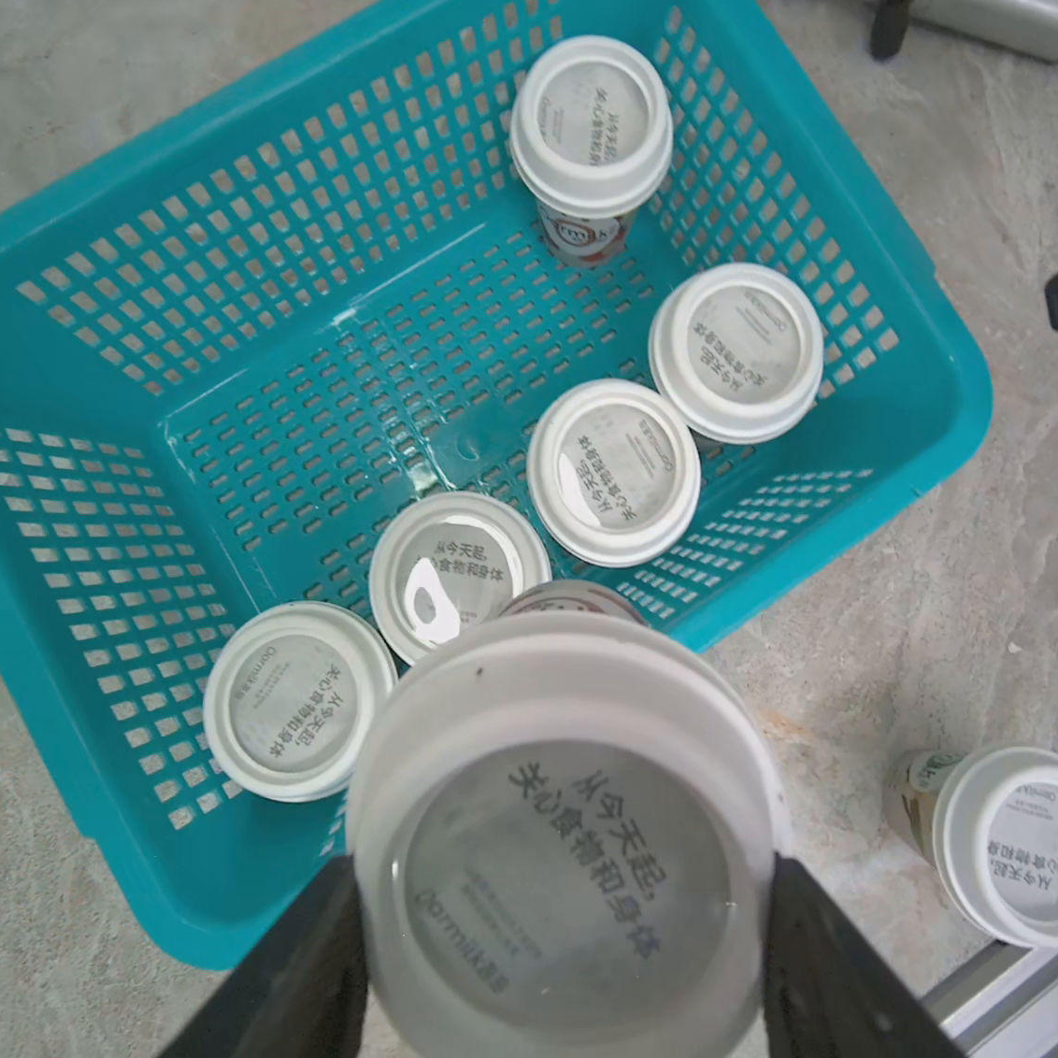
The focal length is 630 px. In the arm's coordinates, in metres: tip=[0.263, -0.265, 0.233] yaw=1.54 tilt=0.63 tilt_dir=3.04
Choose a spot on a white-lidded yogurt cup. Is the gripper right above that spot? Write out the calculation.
White-lidded yogurt cup: at (564, 772)
Where the gripper would land: (572, 877)
Gap right in the image ≈ -0.002 m
Gap up in the image ≈ 0.017 m
Image right, in the arm's axes = (cos(yaw), sin(yaw)) = (cos(1.54), sin(1.54)) = (0.031, 1.000)
Image up, in the arm's axes = (-sin(yaw), cos(yaw)) = (-1.000, 0.031)
Move = gap right * image right + gap up * image up = -0.002 * (0.031, 1.000) + 0.017 * (-1.000, 0.031) = (-0.017, -0.001) m
Goal = tip + move = (0.263, -0.265) + (-0.017, -0.001) = (0.246, -0.266) m
Distance to move = sqrt((-0.017)^2 + (-0.001)^2) = 0.017 m
Lined up (within 0.02 m)? 0.017 < 0.02, so yes
